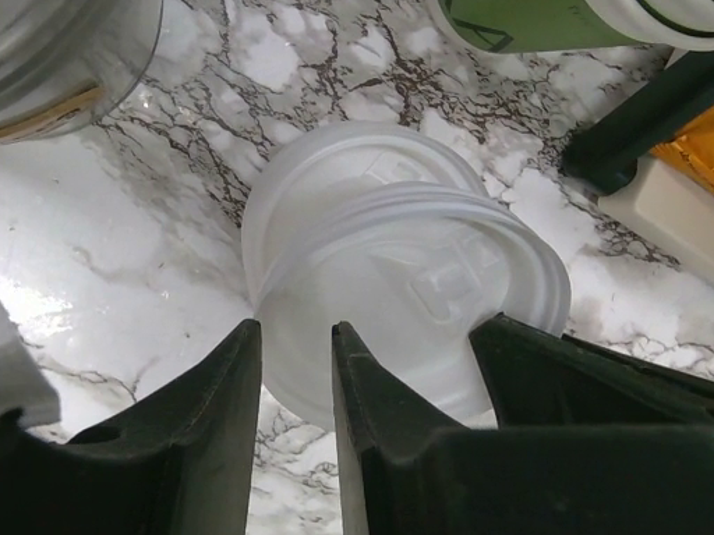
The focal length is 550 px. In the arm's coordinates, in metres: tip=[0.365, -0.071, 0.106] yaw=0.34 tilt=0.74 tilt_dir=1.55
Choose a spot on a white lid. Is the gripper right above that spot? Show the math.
White lid: pixel (416, 262)
Spot straight below the gripper: (282, 319)
Error right in the image ≈ 0.039 m
Error up in the image ≈ 0.016 m
Image right, in the arm's axes = (cos(yaw), sin(yaw)) = (cos(0.34), sin(0.34)) = (0.943, 0.333)
Image up, in the arm's axes = (-sin(yaw), cos(yaw)) = (-0.333, 0.943)
Move = error right × image right + error up × image up = 0.039 × (0.943, 0.333) + 0.016 × (-0.333, 0.943) = (0.031, 0.028) m
New position = tip + move = (0.365, -0.071) + (0.031, 0.028) = (0.396, -0.043) m
Length of the move = √(0.031² + 0.028²) = 0.042 m
Lined up (within 0.02 m)? 0.042 ≥ 0.02, so no
